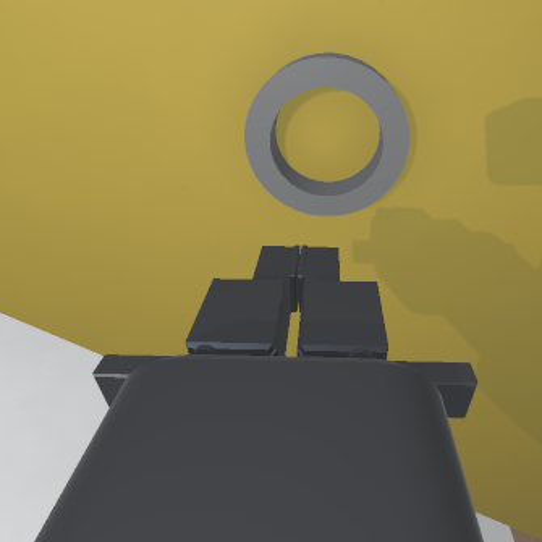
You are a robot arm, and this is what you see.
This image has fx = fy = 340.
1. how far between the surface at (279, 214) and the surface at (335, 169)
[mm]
63mm
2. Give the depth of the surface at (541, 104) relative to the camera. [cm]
18.9cm
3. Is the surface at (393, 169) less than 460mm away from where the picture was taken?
yes
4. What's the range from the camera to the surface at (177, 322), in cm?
39.6cm
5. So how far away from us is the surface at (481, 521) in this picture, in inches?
30.9in
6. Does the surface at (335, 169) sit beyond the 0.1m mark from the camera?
yes
